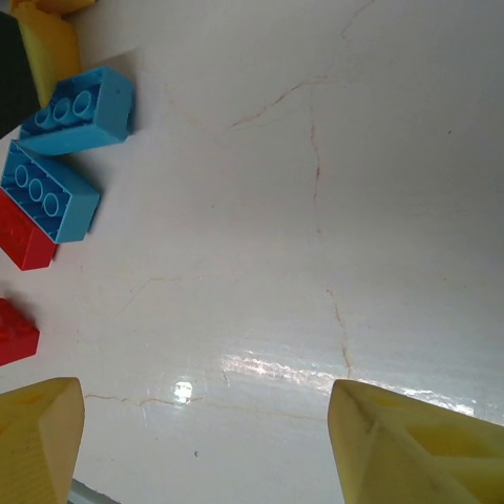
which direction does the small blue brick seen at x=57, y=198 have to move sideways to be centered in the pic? Right
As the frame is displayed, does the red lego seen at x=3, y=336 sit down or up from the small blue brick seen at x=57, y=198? Down
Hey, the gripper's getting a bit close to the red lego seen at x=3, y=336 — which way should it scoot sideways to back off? Right
